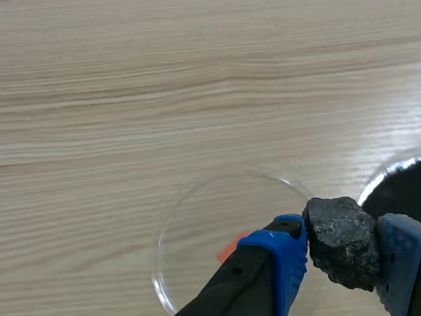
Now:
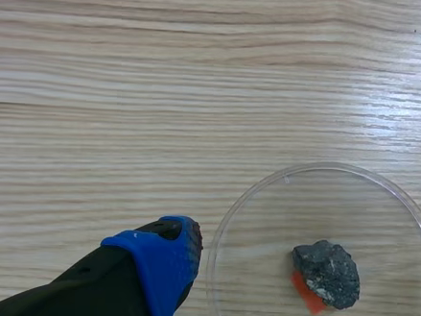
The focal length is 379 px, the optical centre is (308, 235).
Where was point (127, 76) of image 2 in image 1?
[86, 135]
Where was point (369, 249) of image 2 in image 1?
hidden
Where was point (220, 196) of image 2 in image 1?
[158, 206]
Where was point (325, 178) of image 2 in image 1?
[235, 181]
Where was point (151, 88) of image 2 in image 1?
[103, 141]
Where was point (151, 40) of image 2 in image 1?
[102, 110]
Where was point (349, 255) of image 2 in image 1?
hidden
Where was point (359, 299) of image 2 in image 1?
hidden
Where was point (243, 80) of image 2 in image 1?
[169, 125]
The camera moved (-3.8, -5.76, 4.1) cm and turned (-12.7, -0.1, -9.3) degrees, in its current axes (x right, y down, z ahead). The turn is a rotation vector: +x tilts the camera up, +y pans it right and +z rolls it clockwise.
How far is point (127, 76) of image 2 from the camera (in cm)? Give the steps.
In image 1: (86, 135)
Lens distortion: small
Corrected for the turn = (86, 135) rotated by (12.7, 0.1, 9.3) degrees = (93, -1)
Shift in y = -1 - 76 = -77 px
Pixels from centre = -1 - 235 = -236 px
Depth = (focal length × move down - pixels from centre × move ahead) / shift = (379 × (-5.76) - (-236) × 4.1) / (-77) = (-2183.04 - (-967.6)) / (-77) = -1215.44 / (-77) = 15.8 cm
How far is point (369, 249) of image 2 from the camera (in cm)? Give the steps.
In image 1: hidden, so can't triangulate
Estimated depth ≈ 15.7 cm
